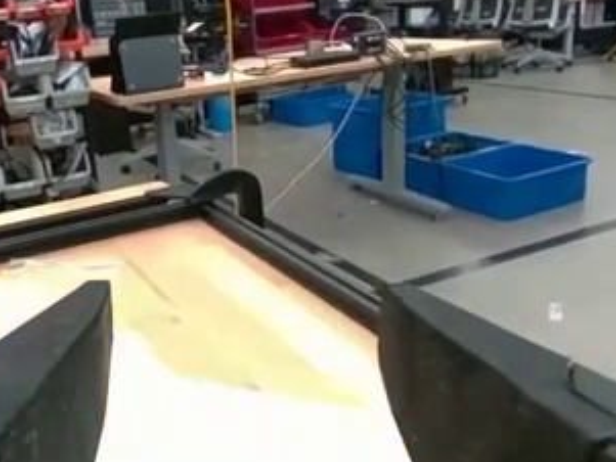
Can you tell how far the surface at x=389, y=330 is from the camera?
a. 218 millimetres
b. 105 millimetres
b

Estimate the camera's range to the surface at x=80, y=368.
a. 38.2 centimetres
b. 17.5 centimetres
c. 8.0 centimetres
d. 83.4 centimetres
c

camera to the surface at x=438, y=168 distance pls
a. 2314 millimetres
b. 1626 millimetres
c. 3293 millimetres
c

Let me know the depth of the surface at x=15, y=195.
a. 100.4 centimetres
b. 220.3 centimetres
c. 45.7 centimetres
b

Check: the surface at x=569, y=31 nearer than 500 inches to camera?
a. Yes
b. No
a

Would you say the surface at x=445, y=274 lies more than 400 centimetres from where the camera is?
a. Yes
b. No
b

